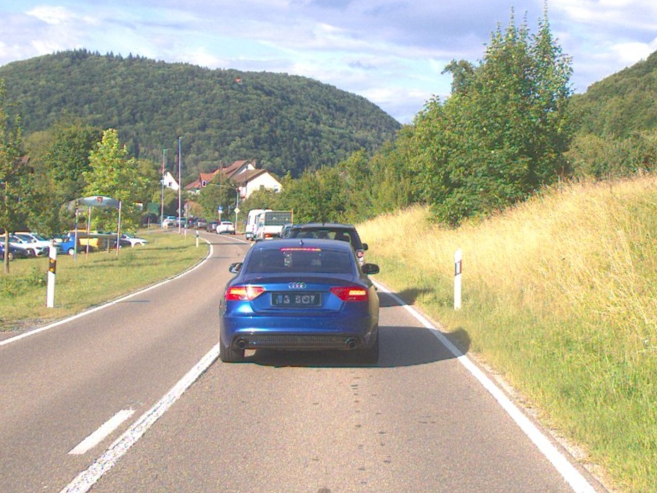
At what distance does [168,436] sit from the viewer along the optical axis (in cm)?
772

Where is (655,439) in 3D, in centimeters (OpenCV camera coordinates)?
(218, 123, 687)

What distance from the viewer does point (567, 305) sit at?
15.4 m

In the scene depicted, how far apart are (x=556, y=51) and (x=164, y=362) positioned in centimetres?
3130

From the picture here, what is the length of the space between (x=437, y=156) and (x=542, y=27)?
319 inches

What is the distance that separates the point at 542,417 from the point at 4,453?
4274 millimetres

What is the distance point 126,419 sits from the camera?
8480 mm

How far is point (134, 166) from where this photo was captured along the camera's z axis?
72033 mm

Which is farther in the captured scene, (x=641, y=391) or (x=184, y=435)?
(x=641, y=391)

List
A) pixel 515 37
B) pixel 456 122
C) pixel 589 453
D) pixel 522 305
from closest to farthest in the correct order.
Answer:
pixel 589 453 → pixel 522 305 → pixel 515 37 → pixel 456 122

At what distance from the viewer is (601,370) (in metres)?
10.1

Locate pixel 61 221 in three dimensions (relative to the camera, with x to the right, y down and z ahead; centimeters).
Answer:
(-1294, -117, 5156)

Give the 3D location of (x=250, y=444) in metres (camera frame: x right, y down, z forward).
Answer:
(-0.56, 1.36, 7.62)

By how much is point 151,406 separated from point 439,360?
4.38 m

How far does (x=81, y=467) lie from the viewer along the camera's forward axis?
6.76m

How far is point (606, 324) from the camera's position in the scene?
13.7 meters

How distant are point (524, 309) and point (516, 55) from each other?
2506 centimetres

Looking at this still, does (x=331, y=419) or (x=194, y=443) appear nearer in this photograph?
(x=194, y=443)

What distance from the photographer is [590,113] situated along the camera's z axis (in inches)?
1590

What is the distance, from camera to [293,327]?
11.0m

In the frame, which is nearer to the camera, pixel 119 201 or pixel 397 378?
pixel 397 378

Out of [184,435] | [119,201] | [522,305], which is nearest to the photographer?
[184,435]

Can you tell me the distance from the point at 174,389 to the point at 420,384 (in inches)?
94.9
